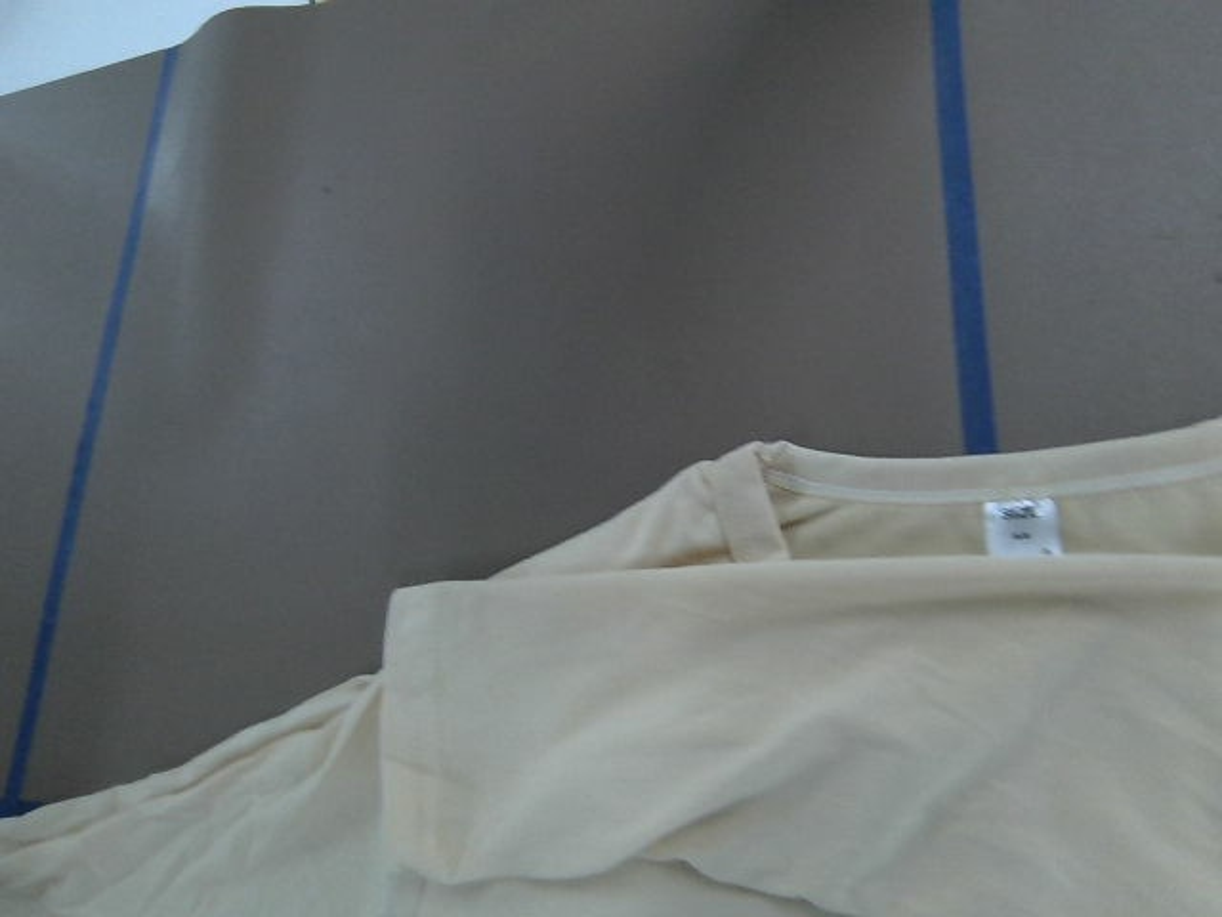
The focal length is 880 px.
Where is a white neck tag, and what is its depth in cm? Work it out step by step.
Pixel: (1020, 526)
Edges: (1023, 499), (1023, 554)
Size in pixels = 554 - 499 = 55 px
Actual size ≈ 1.7 cm
Depth = focal length · actual size / size in pixels = 880 · 1.7 / 55 = 27.2 cm
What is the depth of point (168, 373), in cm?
42.1
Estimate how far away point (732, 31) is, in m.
0.366
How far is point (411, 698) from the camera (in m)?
0.326
